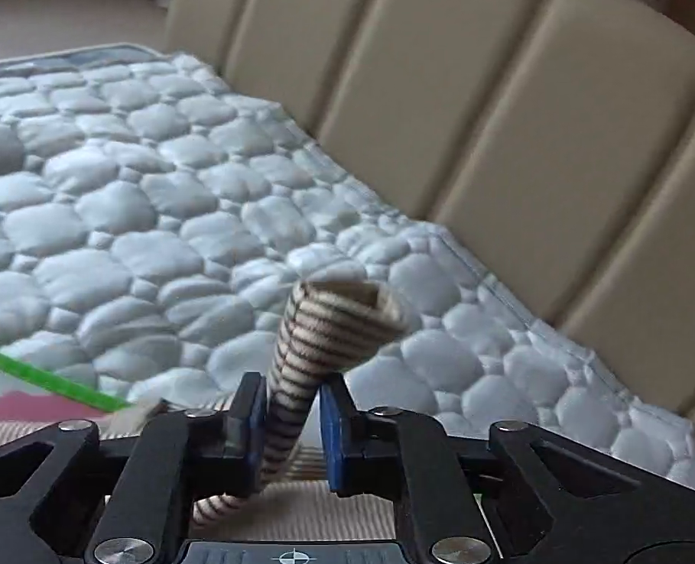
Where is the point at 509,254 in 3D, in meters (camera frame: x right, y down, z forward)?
(0.181, -0.030, 0.621)

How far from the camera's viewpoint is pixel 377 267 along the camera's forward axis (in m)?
0.570

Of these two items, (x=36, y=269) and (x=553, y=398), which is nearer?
(x=36, y=269)

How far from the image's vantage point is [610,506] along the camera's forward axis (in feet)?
0.230

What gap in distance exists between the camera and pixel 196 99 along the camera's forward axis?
0.695 meters

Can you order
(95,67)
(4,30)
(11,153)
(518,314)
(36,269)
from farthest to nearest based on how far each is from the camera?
(4,30)
(95,67)
(518,314)
(11,153)
(36,269)

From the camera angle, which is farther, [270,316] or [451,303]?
[451,303]

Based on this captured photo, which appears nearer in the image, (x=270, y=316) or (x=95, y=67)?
(x=270, y=316)

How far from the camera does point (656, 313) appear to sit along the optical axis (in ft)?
1.765

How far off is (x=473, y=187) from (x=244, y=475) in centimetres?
56.6

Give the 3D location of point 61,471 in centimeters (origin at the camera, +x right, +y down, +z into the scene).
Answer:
(-4.2, 2.9, 7.5)

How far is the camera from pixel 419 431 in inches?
3.91

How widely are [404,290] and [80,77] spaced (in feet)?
1.625

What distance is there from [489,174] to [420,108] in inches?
4.34

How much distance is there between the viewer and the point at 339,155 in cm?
71.4

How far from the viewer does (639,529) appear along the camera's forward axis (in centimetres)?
6.4

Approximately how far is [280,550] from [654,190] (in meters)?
0.556

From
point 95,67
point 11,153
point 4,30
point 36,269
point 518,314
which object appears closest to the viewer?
point 36,269

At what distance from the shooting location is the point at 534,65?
1.777ft

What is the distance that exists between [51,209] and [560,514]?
503 millimetres

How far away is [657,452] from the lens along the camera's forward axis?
0.504m

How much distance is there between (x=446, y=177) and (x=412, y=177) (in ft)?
0.143

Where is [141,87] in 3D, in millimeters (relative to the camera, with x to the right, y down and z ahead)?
(-263, -251, 677)
